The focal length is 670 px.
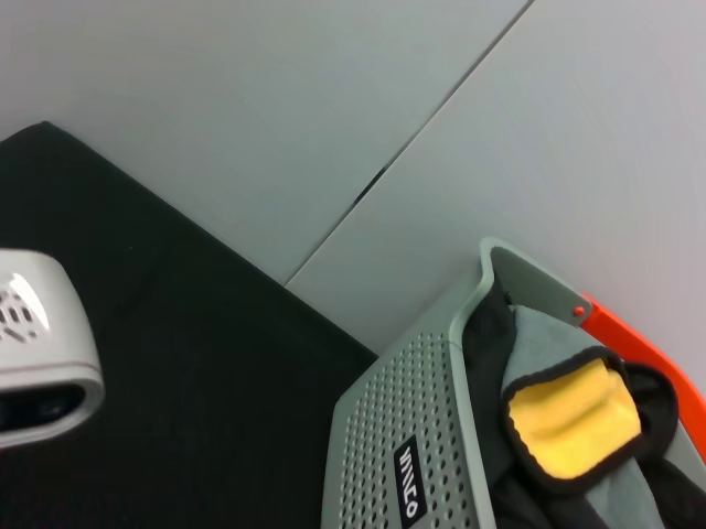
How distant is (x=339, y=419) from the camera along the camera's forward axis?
0.528 metres

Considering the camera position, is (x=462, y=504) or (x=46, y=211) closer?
(x=462, y=504)

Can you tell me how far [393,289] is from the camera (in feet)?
2.095

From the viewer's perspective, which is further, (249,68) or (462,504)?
(249,68)

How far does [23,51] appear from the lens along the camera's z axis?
58.0cm

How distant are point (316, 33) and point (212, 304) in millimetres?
236

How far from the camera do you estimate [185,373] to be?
48.6 centimetres

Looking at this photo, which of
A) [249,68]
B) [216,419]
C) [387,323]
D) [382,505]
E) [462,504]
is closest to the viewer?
[462,504]

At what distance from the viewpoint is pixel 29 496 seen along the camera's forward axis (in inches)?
13.99

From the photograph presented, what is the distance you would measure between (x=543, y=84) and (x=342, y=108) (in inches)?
6.37

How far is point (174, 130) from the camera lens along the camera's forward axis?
23.39 inches

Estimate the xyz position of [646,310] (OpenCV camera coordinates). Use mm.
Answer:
(258, 39, 607)

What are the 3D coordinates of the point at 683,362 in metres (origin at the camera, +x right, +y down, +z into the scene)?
(0.300, 0.089, 0.627)

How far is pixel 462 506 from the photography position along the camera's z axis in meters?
0.351

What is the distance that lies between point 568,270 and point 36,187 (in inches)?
17.66

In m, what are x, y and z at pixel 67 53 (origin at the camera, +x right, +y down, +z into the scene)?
(-0.249, -0.182, 0.575)

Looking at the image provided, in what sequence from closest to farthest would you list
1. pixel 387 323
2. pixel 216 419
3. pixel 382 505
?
pixel 382 505, pixel 216 419, pixel 387 323

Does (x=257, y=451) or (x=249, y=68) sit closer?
(x=257, y=451)

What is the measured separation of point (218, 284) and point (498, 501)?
1.043 feet

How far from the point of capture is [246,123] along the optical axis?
22.85 inches

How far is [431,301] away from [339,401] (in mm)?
146

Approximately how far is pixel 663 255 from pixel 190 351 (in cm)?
40.1

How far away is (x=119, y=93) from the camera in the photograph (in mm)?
585
